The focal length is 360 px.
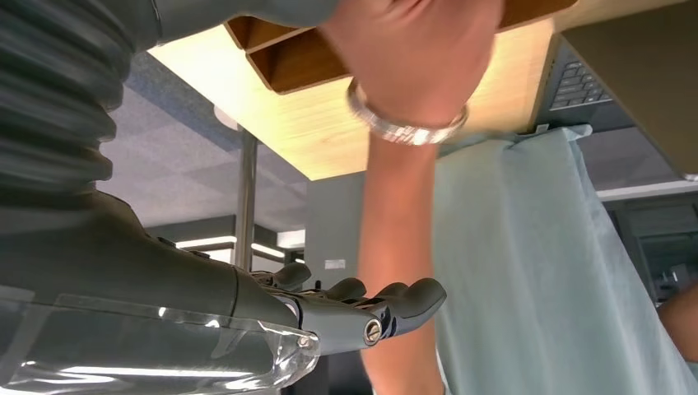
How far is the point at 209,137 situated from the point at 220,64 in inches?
65.83

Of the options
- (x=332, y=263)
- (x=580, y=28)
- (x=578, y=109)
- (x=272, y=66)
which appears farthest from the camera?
(x=332, y=263)

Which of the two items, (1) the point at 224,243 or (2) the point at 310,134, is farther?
(1) the point at 224,243

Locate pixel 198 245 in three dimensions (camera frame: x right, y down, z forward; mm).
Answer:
(-1333, 391, 3158)

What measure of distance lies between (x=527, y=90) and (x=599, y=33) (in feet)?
0.412

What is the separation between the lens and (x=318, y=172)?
2.336ft

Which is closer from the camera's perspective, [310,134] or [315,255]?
[310,134]

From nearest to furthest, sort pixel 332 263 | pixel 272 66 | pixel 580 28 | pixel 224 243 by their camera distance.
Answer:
pixel 272 66 → pixel 580 28 → pixel 332 263 → pixel 224 243

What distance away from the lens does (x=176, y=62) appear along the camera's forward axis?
40.2 centimetres

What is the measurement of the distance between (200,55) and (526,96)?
424 mm

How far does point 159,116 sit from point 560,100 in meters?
1.790

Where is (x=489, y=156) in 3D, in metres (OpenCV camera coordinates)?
(0.214, -0.069, 0.535)

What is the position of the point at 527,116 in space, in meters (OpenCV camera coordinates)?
(0.272, -0.130, 0.536)

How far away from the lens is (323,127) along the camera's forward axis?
1.845ft

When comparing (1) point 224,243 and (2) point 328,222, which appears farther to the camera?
(1) point 224,243

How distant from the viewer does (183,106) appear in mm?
1685

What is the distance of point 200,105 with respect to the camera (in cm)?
169.0

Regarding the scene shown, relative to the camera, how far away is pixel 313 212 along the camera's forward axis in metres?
1.241

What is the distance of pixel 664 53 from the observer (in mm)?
294

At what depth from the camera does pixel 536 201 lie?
508 mm

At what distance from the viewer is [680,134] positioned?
0.724 ft

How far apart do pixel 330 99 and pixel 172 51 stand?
0.665ft

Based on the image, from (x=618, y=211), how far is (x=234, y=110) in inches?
170.12
